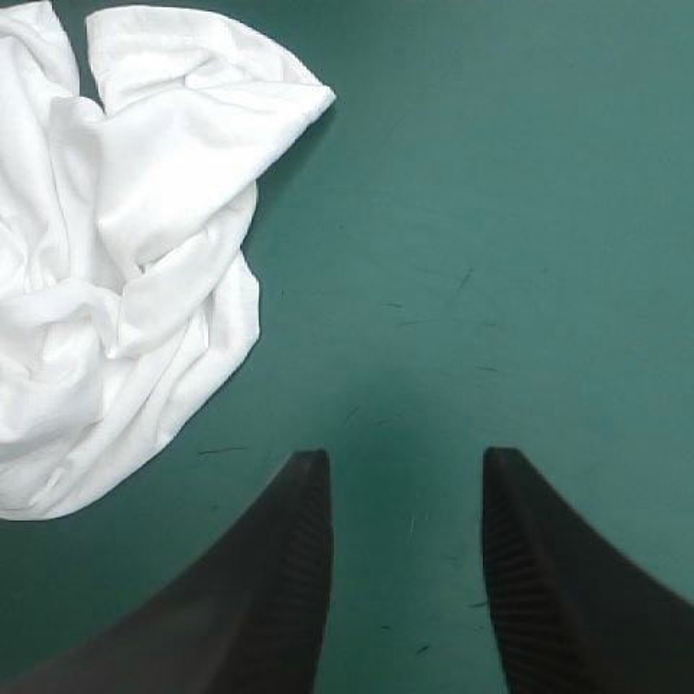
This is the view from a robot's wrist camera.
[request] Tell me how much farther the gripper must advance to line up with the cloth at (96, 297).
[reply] 183 mm.
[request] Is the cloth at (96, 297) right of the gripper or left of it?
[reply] Going by the photo, left.
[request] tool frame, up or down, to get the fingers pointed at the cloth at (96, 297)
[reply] Move the gripper down.
